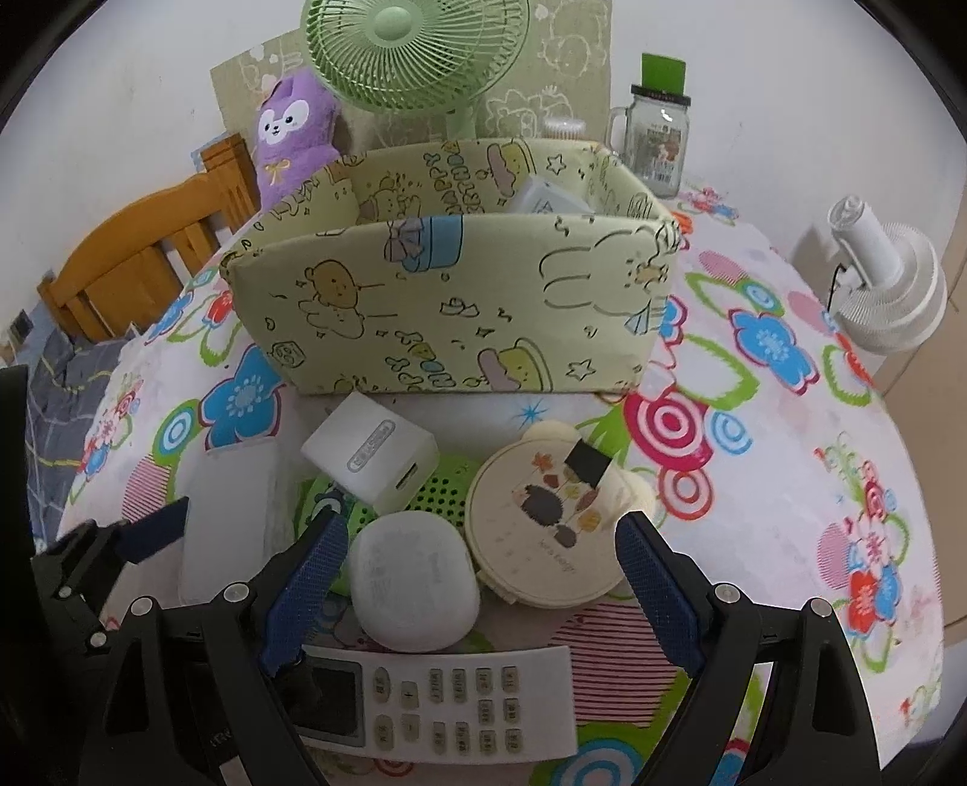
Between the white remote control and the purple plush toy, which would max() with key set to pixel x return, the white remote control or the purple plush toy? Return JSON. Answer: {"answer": "the white remote control"}
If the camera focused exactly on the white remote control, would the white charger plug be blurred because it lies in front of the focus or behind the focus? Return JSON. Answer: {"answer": "behind the focus"}
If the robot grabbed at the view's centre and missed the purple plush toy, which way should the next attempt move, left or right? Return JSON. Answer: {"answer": "left"}
